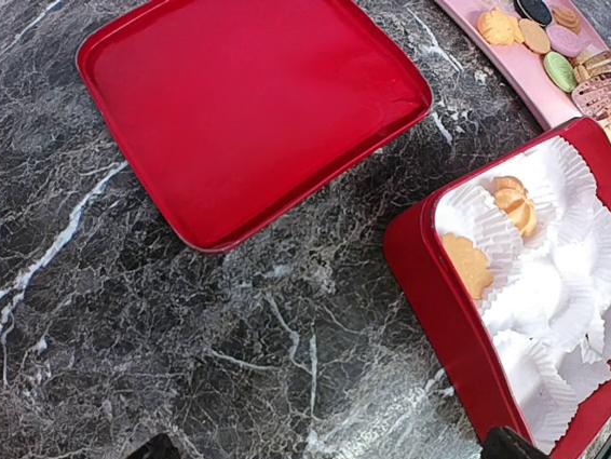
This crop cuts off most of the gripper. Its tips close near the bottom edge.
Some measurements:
camera depth of the red box seen at (x=429, y=280): 18 centimeters.
fingertip distance (the red lid seen at (x=238, y=105)): 20 centimeters.
horizontal and vertical gripper correction for the red box seen at (x=429, y=280): 5 centimeters right; 0 centimeters up.
fingertips → the pink tray seen at (x=518, y=64): 33 centimeters.
wrist-cam end effector alignment to the black cookie: 21 centimeters right; 20 centimeters up.
